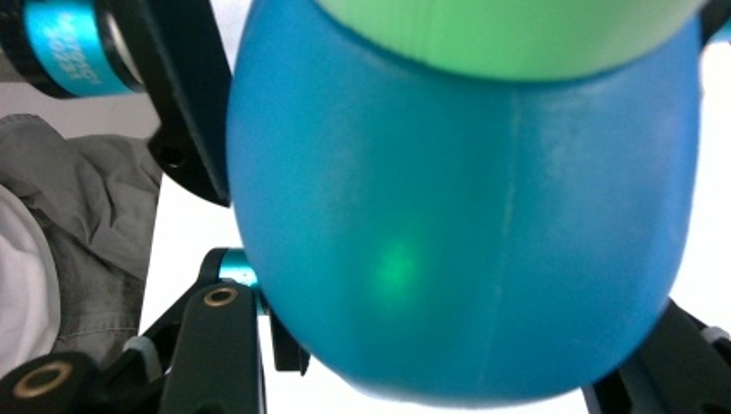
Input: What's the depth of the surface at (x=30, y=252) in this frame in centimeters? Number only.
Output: 31
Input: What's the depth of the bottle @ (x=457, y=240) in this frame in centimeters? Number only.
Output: 5
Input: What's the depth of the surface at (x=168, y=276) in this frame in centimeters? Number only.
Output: 29
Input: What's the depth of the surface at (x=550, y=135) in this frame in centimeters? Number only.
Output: 5
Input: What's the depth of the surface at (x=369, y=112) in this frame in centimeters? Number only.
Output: 5
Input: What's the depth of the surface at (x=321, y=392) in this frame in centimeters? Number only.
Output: 26
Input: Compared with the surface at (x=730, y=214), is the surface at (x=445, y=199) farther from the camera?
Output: Nope
